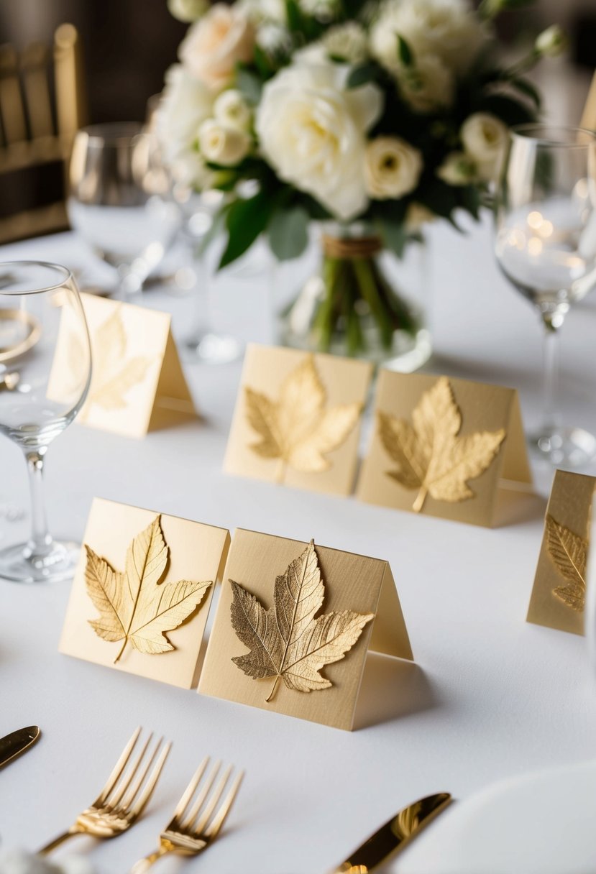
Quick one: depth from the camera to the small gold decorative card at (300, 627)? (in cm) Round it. roughly 74 centimetres
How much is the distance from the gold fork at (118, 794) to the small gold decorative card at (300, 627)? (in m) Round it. roughly 0.13 metres
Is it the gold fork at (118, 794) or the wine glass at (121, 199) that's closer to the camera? the gold fork
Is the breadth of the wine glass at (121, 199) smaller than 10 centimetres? yes
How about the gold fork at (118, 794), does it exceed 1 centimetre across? yes
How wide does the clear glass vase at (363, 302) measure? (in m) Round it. roughly 0.11 metres
